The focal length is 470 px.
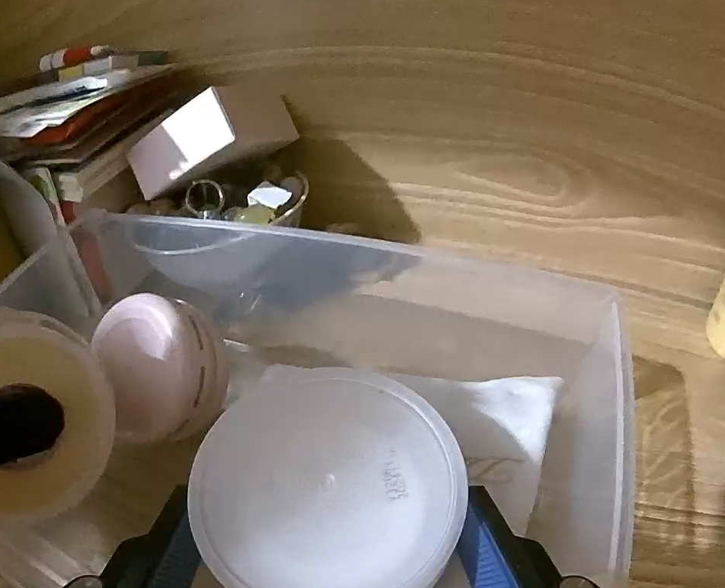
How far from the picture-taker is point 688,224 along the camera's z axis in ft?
0.782

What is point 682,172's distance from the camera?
223 millimetres

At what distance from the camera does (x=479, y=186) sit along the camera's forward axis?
275 mm

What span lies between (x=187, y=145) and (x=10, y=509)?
0.189 m

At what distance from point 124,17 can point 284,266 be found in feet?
0.754

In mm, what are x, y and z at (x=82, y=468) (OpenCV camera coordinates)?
(-87, 51, 120)

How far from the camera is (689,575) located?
0.434ft

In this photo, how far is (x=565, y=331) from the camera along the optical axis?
0.165 meters

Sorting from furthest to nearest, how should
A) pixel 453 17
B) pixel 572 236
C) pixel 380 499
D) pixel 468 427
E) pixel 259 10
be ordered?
pixel 572 236
pixel 259 10
pixel 453 17
pixel 468 427
pixel 380 499

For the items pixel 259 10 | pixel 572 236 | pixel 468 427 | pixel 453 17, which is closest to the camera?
pixel 468 427

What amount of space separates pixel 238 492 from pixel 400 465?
37 millimetres

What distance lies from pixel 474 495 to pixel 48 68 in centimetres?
38.7

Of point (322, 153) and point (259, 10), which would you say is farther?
point (322, 153)

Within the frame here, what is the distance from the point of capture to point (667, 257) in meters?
0.255

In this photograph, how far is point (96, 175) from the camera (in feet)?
0.750

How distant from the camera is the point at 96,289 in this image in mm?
233

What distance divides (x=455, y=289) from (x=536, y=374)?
4.9cm

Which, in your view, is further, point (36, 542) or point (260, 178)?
point (260, 178)

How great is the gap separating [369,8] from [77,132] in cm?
16.7

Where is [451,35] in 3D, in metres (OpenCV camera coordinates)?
(0.049, -0.141, 0.226)

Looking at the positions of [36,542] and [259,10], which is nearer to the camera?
[36,542]

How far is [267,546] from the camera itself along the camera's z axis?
87 millimetres

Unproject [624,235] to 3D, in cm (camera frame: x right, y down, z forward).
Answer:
(16.0, -4.2, 25.9)
